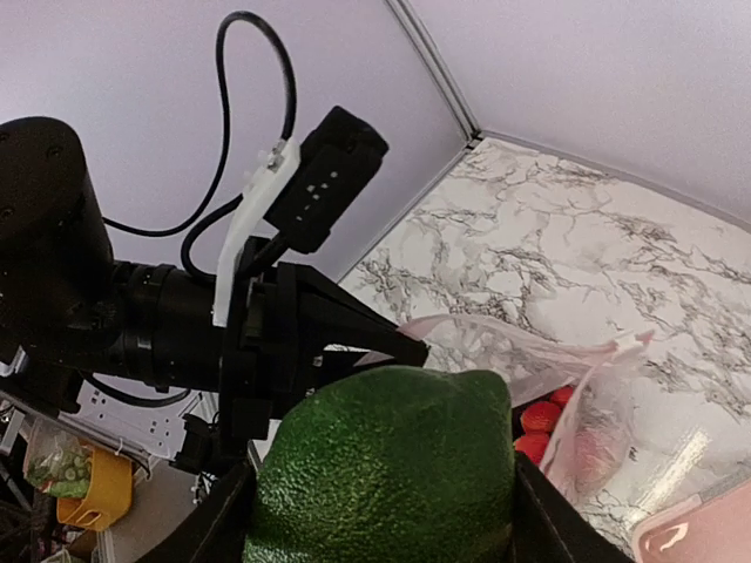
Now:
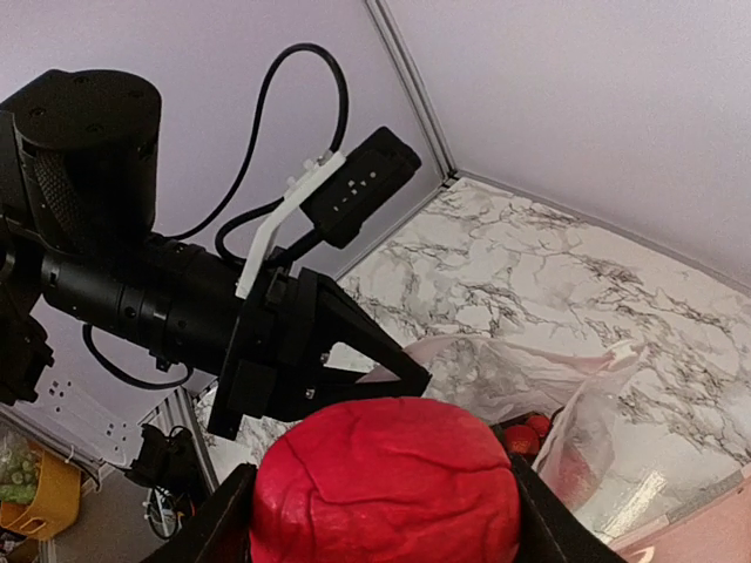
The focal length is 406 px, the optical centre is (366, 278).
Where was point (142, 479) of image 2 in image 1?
[187, 468]
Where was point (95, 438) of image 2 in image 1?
[139, 436]
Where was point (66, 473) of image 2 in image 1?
[116, 465]
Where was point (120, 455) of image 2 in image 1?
[164, 450]
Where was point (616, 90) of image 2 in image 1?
[634, 38]
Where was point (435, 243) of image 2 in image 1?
[463, 208]
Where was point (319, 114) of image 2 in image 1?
[332, 88]
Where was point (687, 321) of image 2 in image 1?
[723, 281]
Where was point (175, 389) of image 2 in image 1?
hidden
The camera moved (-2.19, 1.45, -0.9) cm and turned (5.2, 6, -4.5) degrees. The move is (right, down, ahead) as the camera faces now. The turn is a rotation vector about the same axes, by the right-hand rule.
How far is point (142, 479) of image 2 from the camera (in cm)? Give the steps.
In image 1: (187, 468)
Lens distortion: too large to triangulate
Estimated depth ≈ 47.5 cm
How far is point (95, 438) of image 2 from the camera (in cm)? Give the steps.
In image 1: (139, 436)
Lens distortion: too large to triangulate
Estimated depth ≈ 40.1 cm
